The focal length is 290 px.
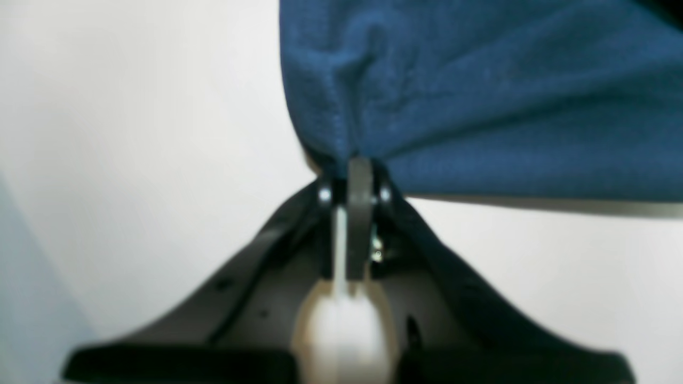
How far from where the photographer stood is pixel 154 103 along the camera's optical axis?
119 millimetres

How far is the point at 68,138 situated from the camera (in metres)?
0.12

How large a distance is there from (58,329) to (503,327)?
0.18m

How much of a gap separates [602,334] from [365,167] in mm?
125

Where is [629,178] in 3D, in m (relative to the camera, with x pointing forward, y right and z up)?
(0.112, 0.111, 0.007)

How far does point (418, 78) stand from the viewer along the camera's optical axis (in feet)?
0.39

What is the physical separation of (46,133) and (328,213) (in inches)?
5.21

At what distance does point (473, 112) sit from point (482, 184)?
0.03 meters

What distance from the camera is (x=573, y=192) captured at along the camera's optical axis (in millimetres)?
116

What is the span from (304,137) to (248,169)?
27 millimetres

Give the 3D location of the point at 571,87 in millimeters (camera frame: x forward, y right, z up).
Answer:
(115, 90, 43)

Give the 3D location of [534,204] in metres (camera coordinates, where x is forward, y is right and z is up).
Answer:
(0.127, 0.082, -0.004)

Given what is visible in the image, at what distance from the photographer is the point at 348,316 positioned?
124 mm

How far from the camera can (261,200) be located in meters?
0.12

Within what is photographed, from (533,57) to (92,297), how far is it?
21.4 centimetres

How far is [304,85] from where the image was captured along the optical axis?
110mm

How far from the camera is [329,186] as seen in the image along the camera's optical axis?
9.9cm

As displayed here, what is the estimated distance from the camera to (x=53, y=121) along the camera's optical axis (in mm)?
123
